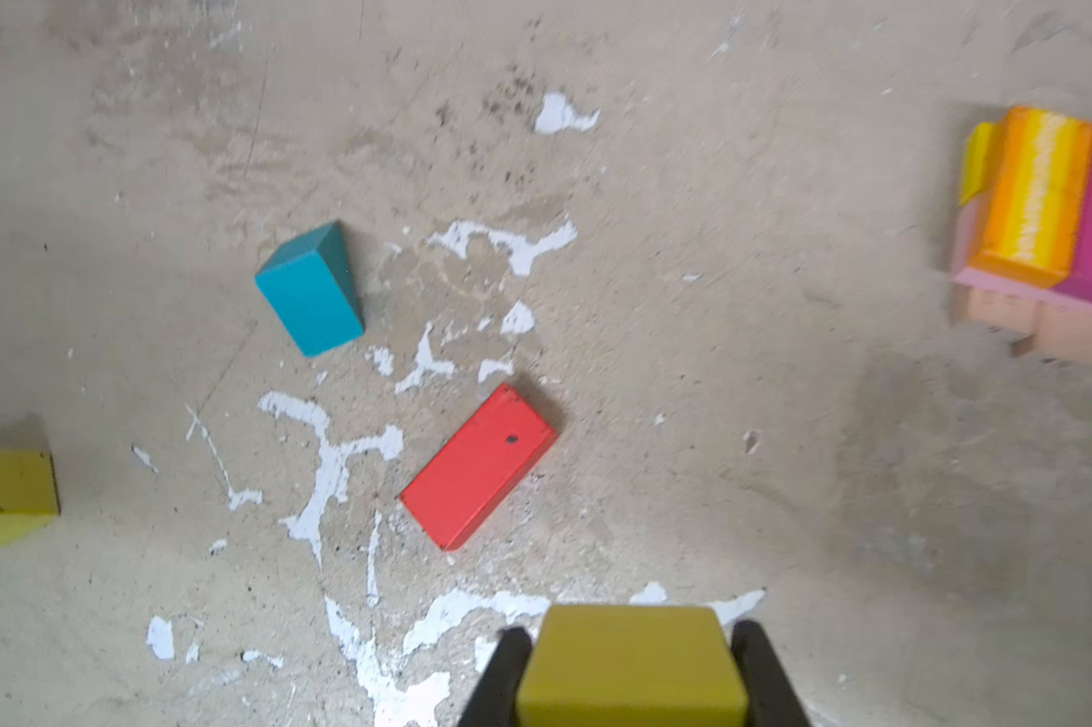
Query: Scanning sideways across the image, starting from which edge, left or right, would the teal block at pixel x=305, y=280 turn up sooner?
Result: left
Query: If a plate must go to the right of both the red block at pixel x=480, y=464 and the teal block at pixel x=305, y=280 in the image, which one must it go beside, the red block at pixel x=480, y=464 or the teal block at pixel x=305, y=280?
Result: the red block
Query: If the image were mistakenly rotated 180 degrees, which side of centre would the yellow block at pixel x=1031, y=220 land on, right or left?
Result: left
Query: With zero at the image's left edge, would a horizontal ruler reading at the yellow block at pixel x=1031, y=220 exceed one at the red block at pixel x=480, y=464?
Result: yes
